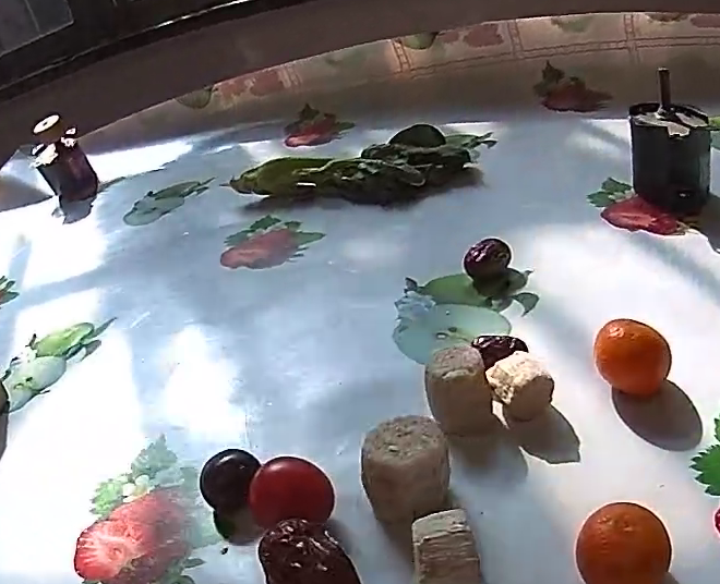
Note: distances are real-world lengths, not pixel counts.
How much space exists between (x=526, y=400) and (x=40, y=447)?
25.0cm

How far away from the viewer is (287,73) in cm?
72.8

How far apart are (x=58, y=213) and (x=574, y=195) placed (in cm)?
53.4

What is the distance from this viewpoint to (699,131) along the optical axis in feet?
1.307

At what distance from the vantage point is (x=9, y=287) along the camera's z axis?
0.543 m

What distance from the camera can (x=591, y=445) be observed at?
258mm

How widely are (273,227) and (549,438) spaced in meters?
0.295

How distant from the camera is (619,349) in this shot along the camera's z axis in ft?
0.882

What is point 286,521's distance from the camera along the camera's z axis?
0.220 meters

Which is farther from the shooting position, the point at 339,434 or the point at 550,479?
the point at 339,434

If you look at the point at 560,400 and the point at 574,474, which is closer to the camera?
the point at 574,474

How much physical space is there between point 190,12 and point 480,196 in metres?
1.127

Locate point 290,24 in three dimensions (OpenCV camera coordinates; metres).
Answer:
(-0.114, -0.551, 1.286)

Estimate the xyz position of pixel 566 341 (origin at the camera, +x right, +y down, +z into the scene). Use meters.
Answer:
(0.102, 0.020, 0.319)

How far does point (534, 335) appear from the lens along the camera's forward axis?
32.9cm

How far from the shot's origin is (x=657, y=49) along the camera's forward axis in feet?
2.052

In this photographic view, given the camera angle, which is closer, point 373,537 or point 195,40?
point 373,537
